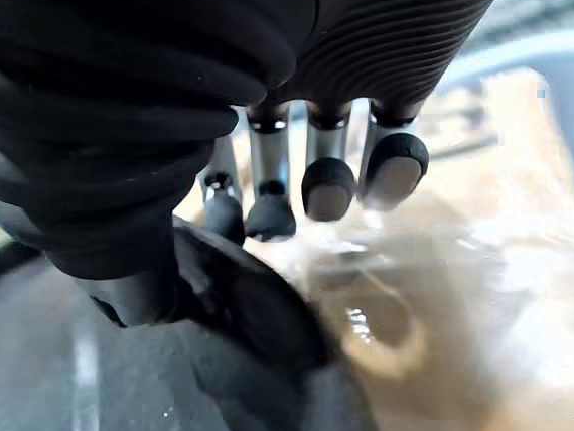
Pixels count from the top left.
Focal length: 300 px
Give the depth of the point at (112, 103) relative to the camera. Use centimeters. About 5.1 centimeters from the camera.
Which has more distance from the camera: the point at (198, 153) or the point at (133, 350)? Looks like the point at (133, 350).
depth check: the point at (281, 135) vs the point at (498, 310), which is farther The point at (498, 310) is deeper.
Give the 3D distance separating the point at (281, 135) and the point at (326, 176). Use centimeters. ~2.5 centimeters
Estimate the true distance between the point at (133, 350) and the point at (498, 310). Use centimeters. It's about 17.1 centimeters.
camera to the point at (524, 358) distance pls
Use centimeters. About 13.7 centimeters.
